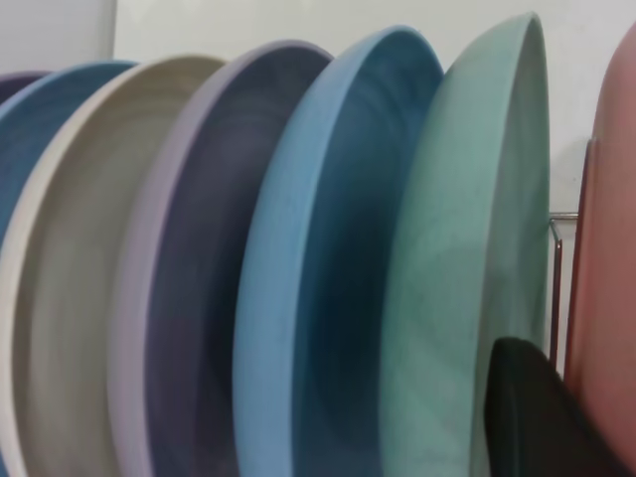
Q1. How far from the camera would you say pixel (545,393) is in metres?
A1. 0.104

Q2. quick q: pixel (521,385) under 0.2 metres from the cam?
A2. Yep.

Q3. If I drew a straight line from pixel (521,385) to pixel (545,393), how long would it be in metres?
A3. 0.004

